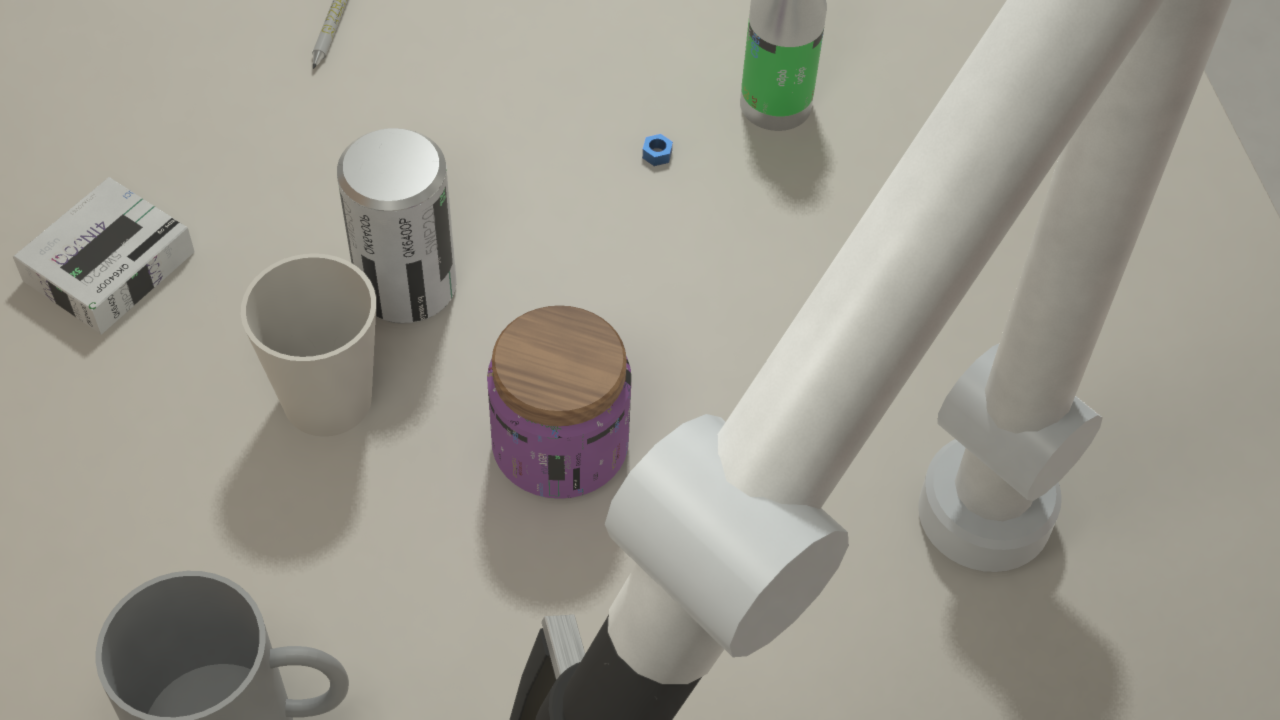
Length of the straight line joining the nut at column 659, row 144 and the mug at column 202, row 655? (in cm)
Roughly 47.9 cm in a straight line.

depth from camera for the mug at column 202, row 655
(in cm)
Looks like 100.9 cm.

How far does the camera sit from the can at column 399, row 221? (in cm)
Approximately 107.7 cm.

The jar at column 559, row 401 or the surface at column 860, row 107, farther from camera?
My answer is the surface at column 860, row 107.

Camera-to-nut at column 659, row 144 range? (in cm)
Roughly 125.6 cm from the viewpoint.

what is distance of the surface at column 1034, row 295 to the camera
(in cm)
Maybe 89.0 cm.

